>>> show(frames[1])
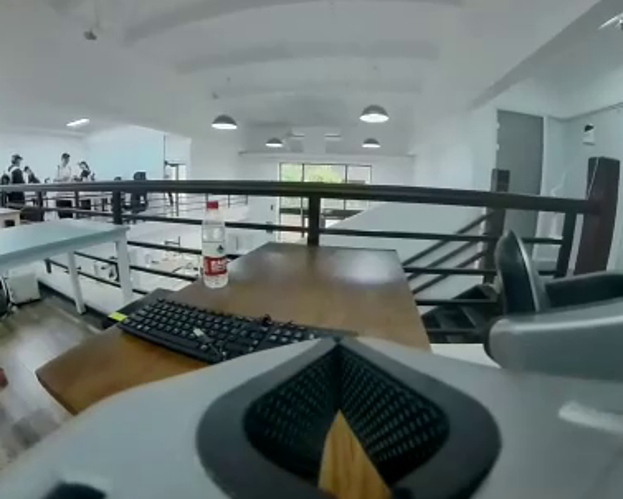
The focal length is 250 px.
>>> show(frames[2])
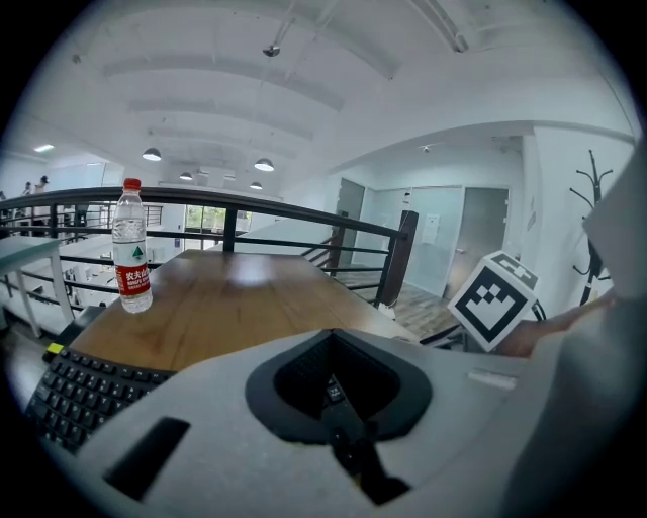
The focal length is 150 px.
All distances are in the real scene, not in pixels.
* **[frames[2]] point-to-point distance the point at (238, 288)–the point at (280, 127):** 4.6 m
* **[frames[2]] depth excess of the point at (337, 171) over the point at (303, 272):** 2.4 m
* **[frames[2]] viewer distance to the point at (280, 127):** 3.2 m
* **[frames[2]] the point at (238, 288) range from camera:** 0.4 m
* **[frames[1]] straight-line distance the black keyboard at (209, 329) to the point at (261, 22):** 4.3 m
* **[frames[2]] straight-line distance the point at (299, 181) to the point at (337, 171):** 1.9 m
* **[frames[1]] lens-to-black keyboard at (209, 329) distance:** 0.4 m
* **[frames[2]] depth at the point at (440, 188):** 2.7 m
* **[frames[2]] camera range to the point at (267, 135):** 3.4 m
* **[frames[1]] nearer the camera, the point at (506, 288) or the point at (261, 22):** The point at (506, 288)
